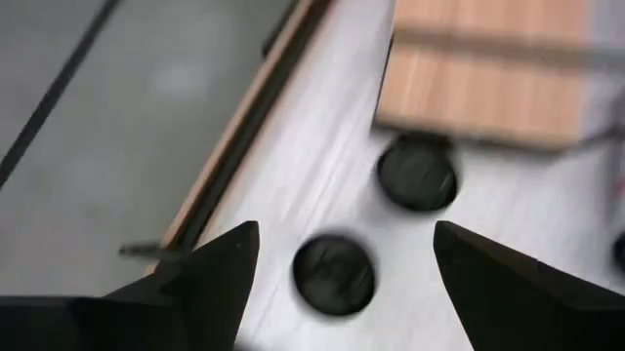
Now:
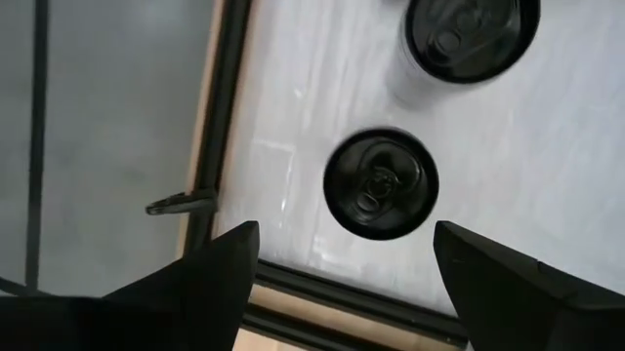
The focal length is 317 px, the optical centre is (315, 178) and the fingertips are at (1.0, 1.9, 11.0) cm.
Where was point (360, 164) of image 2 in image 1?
[323, 256]
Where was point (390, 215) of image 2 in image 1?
[338, 298]
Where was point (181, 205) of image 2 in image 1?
[154, 253]
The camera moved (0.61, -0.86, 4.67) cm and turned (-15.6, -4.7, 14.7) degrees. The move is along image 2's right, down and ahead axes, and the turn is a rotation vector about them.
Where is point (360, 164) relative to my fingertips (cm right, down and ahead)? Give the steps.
Same point in image 1: (323, 256)
Lens distortion: small, but the point shifts too little to triangulate reliably
Depth by eye ≈ 15.8 cm
Right of the camera = (x - centre x) × depth / focal length = (360 - 315) × 15.8 / 317 = 2.2 cm
Down from the camera = (y - centre y) × depth / focal length = (164 - 178) × 15.8 / 317 = -0.7 cm
Offset = (right, down, depth) - fingertips = (2.2, -0.7, 15.8) - (1.0, 1.9, 11.0) = (1.2, -2.6, 4.8) cm
Is that point where the fingertips would close? no
